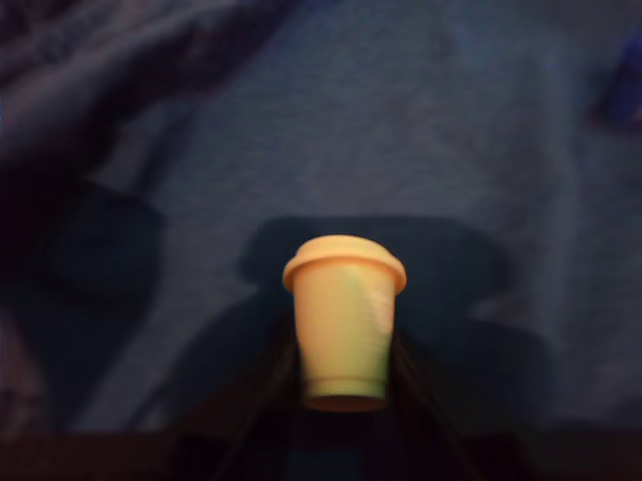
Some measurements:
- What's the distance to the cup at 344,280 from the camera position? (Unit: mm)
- Depth: 119mm.
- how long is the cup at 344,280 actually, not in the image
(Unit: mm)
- close to 46mm
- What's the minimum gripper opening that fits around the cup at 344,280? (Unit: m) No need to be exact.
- Just about 0.03m.
